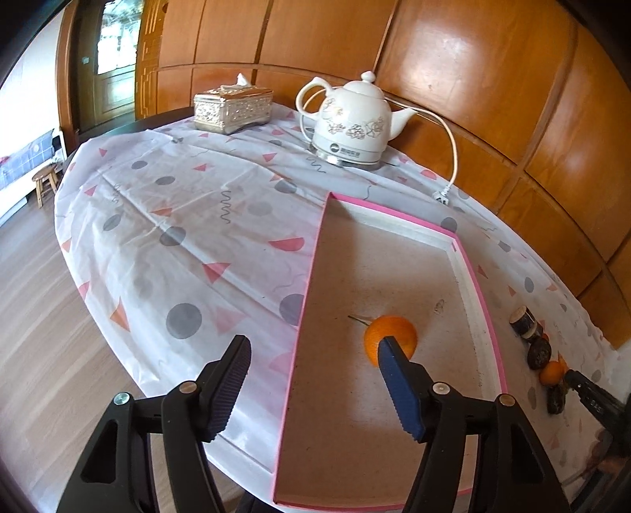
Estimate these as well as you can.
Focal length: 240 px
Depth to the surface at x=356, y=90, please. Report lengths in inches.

13.5 inches.

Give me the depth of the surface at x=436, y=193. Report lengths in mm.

400 millimeters.

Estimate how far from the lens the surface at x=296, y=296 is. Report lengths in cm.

20.7 centimeters.

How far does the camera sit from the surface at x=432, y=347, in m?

0.198 meters.

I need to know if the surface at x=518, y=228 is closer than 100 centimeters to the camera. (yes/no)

Yes.

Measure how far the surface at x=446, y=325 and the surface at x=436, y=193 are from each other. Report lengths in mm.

291 millimeters.

